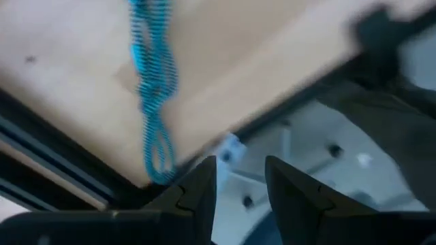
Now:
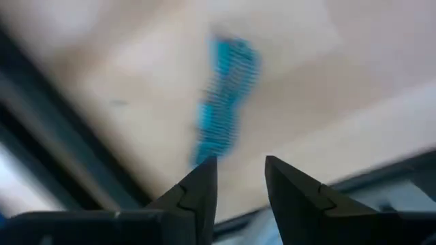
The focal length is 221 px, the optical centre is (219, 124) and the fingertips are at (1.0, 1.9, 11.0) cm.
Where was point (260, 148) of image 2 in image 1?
[198, 86]
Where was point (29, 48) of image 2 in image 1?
out of view
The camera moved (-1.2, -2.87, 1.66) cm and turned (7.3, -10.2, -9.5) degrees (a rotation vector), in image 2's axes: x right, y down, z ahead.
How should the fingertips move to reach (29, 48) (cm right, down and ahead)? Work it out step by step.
In image 1: out of view, so can't triangulate
Estimated depth ≈ 15.8 cm
Right of the camera ≈ -13.8 cm
Down from the camera ≈ -5.5 cm
Offset = (right, down, depth) - fingertips = (-13.8, -5.5, 15.8) - (1.0, 1.9, 11.0) = (-14.8, -7.4, 4.8) cm
Between the fingers? no
